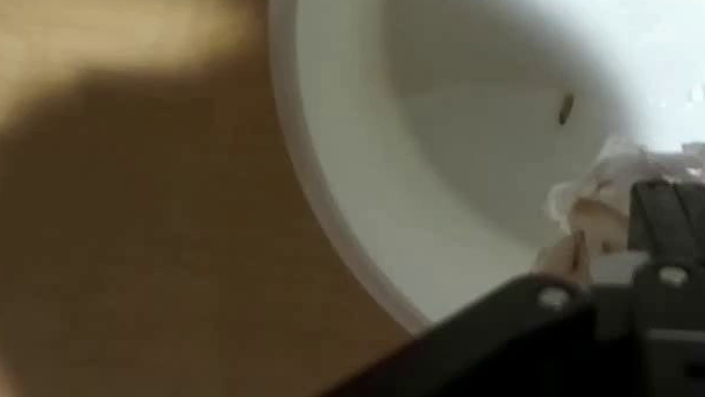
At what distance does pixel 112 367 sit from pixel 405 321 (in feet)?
0.525

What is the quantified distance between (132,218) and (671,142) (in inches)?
7.89

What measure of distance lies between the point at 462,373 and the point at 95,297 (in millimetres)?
265

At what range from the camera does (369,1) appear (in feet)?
0.966

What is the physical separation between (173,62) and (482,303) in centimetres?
22.5

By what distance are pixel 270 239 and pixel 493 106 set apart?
3.82 inches

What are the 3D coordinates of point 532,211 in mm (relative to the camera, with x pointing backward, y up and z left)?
(-309, -5, -66)

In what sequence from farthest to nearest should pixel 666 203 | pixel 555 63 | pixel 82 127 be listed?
1. pixel 82 127
2. pixel 555 63
3. pixel 666 203

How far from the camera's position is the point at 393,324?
0.331m

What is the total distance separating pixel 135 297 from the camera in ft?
1.130

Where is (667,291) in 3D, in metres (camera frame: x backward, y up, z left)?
(-0.118, -0.014, -0.045)

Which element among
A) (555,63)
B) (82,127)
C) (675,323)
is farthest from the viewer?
(82,127)

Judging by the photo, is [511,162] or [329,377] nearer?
[511,162]

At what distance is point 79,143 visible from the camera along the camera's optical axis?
1.089 ft

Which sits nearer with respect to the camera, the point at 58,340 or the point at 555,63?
the point at 555,63

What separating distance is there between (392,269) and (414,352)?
4.93 inches

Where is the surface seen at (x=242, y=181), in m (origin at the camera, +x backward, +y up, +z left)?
(-0.326, 0.007, 0.039)

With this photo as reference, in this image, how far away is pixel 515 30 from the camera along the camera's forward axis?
294mm

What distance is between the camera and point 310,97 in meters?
0.231

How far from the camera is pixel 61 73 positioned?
1.071 ft

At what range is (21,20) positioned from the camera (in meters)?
0.324

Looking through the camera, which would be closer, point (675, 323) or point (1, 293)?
point (675, 323)

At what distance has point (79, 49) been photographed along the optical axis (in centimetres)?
32.3
